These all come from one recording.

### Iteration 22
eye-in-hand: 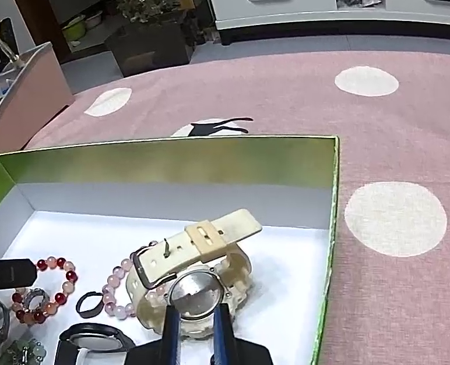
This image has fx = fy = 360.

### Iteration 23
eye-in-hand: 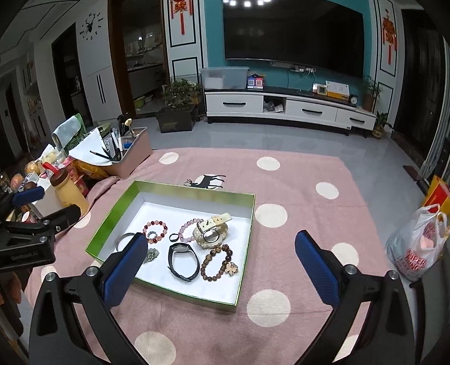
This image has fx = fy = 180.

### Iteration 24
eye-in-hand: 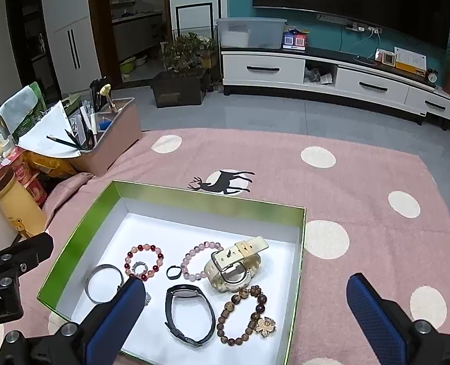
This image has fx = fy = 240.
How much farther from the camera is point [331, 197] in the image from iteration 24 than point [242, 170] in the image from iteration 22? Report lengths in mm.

169 mm

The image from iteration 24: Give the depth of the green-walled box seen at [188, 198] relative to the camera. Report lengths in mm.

around 311 mm

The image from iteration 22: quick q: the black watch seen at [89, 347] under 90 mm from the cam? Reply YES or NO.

NO

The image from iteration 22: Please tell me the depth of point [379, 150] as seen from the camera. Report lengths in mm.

around 277 mm

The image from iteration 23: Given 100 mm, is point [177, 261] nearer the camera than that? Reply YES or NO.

NO

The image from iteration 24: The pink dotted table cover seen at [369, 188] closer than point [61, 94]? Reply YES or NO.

YES

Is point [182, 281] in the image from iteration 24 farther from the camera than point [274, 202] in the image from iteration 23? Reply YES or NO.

NO

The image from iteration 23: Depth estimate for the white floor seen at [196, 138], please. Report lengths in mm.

around 1647 mm

